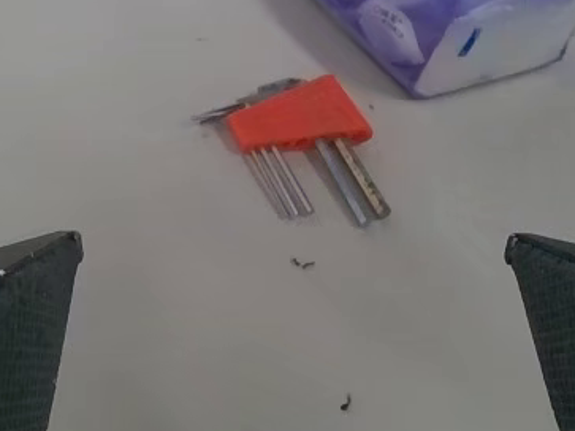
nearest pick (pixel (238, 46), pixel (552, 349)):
pixel (552, 349)
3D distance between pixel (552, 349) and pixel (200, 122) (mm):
150
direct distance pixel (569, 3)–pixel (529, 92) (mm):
39
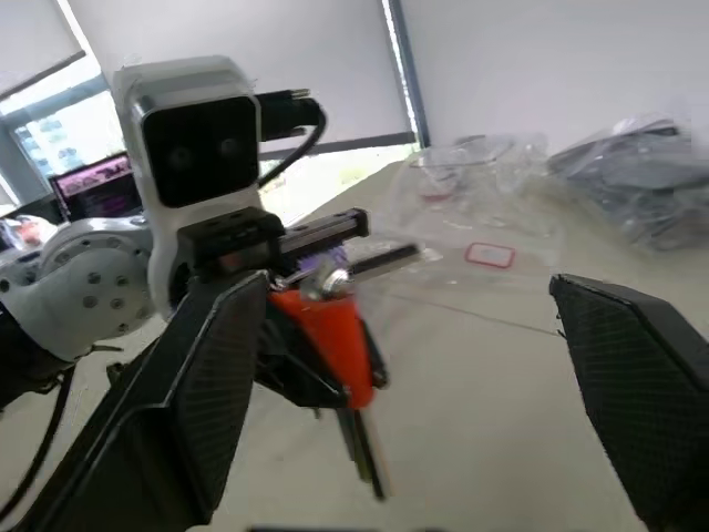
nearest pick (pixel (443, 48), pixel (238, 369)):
pixel (238, 369)
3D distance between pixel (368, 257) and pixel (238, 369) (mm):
142
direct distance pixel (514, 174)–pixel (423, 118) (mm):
456
